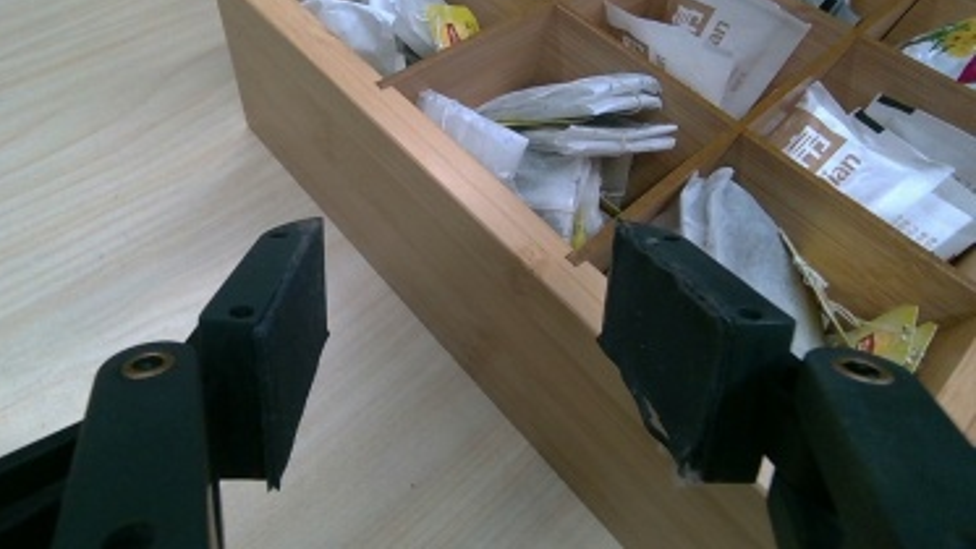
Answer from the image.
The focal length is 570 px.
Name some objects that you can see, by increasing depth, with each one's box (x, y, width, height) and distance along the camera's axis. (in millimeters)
yellow packet: [845, 306, 92, 65], 140 mm
clear plastic packet: [419, 89, 110, 99], 146 mm
clear plastic packet: [678, 167, 144, 189], 146 mm
clear plastic packet: [479, 73, 183, 52], 150 mm
clear plastic packet: [523, 125, 152, 32], 151 mm
clear plastic packet: [515, 152, 76, 89], 159 mm
clear plastic packet: [570, 159, 37, 89], 160 mm
clear plastic packet: [772, 84, 180, 138], 173 mm
white paper packet: [866, 94, 110, 99], 176 mm
yellow packet: [427, 5, 52, 45], 189 mm
clear plastic packet: [604, 3, 131, 102], 191 mm

